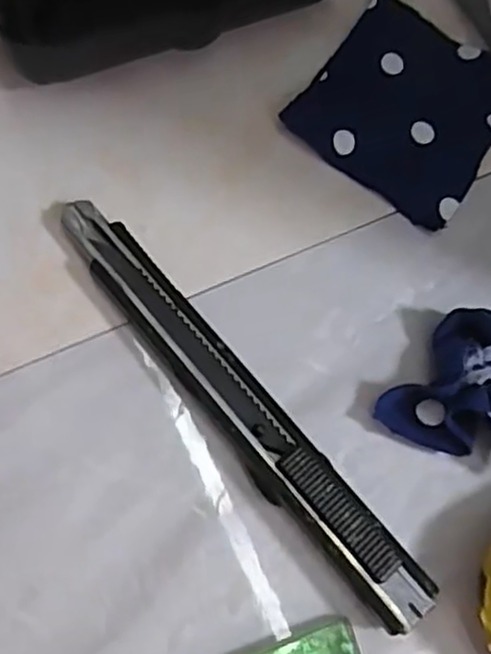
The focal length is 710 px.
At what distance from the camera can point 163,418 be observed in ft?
0.60

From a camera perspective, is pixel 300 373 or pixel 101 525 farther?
pixel 300 373

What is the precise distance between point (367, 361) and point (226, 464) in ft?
0.16

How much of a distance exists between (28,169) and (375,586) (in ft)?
0.47

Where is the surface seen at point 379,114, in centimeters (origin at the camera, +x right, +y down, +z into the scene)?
(4.2, -6.7, 22.2)

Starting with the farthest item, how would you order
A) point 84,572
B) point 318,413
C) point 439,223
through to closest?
1. point 439,223
2. point 318,413
3. point 84,572

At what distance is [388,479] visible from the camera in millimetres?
187

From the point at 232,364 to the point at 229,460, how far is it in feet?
0.08

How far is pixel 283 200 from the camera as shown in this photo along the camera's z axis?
0.687ft

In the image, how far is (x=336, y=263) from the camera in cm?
20.6

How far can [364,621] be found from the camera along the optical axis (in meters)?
0.17

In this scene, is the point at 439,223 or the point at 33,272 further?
the point at 439,223

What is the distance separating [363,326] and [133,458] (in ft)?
0.24

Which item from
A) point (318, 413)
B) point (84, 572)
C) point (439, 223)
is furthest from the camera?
point (439, 223)

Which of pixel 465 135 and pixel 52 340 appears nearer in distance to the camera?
pixel 52 340

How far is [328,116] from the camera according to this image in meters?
0.22

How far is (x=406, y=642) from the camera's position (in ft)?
0.57

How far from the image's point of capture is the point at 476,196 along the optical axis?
0.22m

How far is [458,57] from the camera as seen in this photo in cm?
23.3

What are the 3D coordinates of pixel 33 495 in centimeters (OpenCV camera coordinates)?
(-5.1, 4.1, 17.2)

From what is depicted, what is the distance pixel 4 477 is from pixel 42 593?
28 mm

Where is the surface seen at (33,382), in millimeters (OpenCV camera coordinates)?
(-55, 14, 183)

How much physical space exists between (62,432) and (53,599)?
0.04 metres
